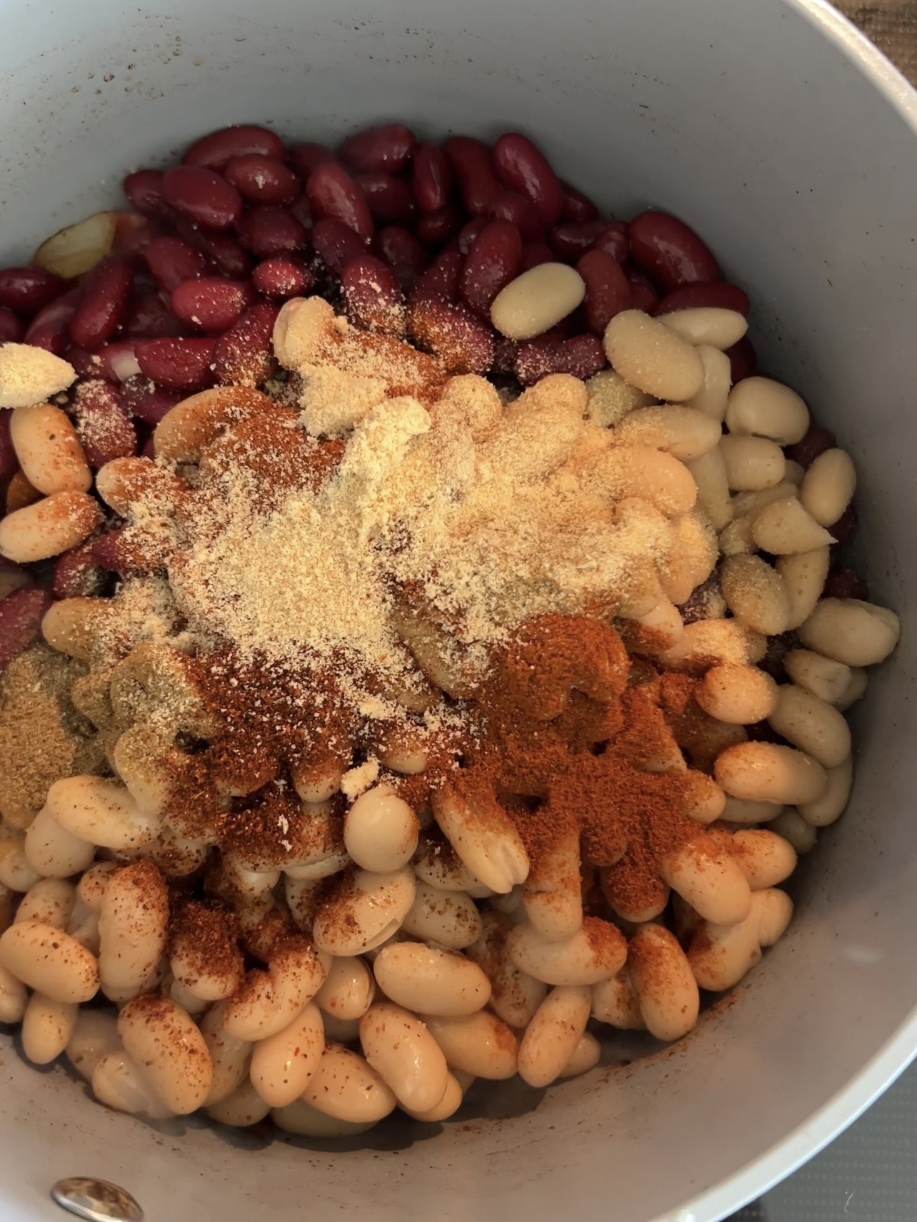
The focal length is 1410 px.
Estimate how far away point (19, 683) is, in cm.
20.3
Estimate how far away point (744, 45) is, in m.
0.189
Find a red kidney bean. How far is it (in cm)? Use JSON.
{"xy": [233, 145], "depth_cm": 21.2}
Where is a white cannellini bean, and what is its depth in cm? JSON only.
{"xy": [133, 926], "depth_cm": 18.4}
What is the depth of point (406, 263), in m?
0.216
